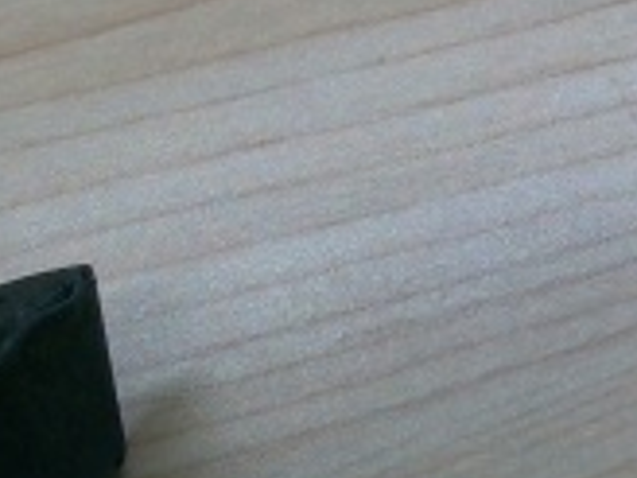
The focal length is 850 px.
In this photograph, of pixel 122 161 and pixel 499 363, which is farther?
pixel 122 161

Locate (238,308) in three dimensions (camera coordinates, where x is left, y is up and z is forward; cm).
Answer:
(0.9, -0.9, 10.5)

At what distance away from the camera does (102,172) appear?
0.384 ft

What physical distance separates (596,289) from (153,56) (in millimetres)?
69

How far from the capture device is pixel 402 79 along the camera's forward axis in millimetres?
117

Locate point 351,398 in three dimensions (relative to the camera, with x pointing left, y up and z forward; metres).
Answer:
(-0.004, -0.019, 0.098)

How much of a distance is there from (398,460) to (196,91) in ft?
0.19

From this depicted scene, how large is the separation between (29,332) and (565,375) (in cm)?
5.7

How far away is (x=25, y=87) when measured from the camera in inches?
4.92

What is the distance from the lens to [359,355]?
0.328 feet

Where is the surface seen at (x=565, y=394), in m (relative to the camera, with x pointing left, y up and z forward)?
(-0.029, -0.018, 0.094)

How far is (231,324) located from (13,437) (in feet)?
0.12

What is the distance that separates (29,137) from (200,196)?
25 millimetres

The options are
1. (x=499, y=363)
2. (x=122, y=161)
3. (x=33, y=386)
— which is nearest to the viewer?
(x=33, y=386)

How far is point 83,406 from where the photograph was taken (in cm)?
8.3

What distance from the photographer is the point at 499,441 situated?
93 millimetres

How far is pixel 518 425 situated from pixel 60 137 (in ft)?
0.23

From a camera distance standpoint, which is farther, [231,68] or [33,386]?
[231,68]

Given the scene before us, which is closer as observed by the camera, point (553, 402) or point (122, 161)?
point (553, 402)

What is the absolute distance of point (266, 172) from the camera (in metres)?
0.11

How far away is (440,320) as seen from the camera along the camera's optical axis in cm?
10.0

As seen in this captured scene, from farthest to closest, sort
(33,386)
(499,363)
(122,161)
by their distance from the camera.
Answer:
1. (122,161)
2. (499,363)
3. (33,386)

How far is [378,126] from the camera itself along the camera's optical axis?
0.375ft
